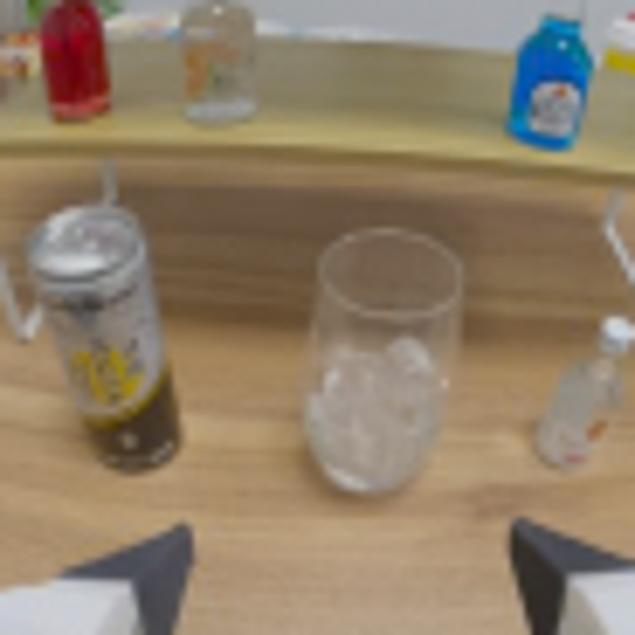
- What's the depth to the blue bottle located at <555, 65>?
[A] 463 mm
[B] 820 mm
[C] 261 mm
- [C] 261 mm
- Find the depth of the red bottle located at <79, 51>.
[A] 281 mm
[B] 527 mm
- [A] 281 mm
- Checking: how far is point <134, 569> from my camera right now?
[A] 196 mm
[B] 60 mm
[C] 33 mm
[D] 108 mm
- [D] 108 mm
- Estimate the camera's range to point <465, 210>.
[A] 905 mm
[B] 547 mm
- [B] 547 mm
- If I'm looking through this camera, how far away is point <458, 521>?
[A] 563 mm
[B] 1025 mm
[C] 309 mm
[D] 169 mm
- [C] 309 mm
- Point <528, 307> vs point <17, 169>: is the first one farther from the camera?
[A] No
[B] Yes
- [A] No
